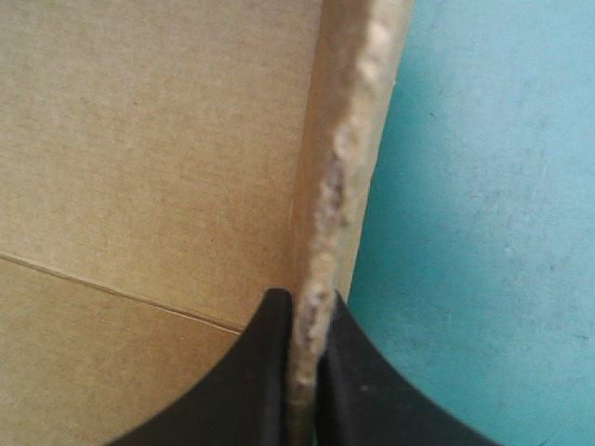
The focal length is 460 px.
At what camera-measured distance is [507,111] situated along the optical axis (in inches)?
8.63

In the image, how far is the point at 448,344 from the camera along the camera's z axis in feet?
0.735

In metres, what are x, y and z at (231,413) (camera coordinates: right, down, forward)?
(-0.009, 0.031, 0.067)

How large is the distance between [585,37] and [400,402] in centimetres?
21.0

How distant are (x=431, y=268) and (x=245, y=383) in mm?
169

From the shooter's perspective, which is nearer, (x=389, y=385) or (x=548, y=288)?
(x=389, y=385)

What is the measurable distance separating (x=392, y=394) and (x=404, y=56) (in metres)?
0.193

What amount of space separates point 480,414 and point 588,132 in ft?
0.460

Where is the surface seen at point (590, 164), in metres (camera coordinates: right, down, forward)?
(0.133, -0.016, 0.209)

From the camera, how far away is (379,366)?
0.271 feet

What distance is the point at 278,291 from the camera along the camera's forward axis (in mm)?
116

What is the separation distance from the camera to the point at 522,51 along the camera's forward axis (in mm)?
218

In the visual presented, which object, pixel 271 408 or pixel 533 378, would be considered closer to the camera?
pixel 271 408

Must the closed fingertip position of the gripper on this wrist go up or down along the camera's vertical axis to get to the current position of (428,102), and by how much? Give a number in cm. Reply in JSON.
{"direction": "up", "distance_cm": 8.1}

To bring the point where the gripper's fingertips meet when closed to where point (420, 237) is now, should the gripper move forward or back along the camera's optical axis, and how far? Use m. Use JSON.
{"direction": "forward", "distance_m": 0.106}

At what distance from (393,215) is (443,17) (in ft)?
0.330

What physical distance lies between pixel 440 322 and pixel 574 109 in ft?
0.384

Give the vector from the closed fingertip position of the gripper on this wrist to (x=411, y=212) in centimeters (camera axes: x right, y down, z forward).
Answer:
(5.6, -2.7, 10.8)

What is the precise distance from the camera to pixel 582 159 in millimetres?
210

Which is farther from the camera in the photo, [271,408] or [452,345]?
[452,345]

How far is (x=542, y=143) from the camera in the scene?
0.705 ft

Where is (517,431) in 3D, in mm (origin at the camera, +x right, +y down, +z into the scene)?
(103, 107, 215)

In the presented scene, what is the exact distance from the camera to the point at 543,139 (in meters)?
0.215

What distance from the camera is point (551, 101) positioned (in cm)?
21.4

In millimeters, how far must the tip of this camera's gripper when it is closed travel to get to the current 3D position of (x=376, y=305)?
120
